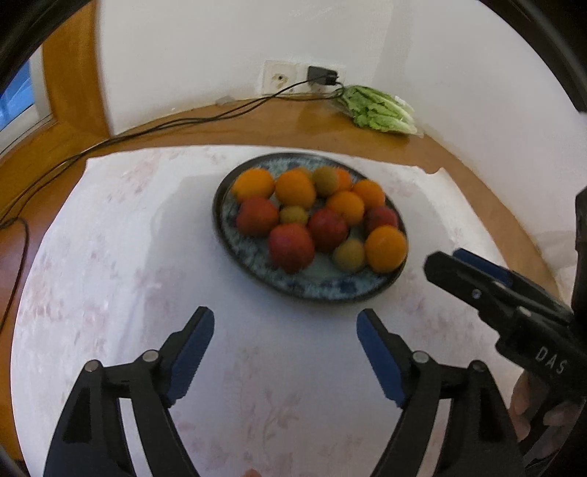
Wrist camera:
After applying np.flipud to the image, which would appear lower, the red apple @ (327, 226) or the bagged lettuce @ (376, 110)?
The bagged lettuce
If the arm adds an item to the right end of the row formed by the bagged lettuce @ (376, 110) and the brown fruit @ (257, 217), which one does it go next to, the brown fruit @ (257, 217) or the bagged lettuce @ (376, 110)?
The bagged lettuce
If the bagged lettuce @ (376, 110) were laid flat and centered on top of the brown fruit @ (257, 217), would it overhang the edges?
Yes
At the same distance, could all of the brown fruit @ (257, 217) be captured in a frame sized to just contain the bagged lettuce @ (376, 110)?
Yes
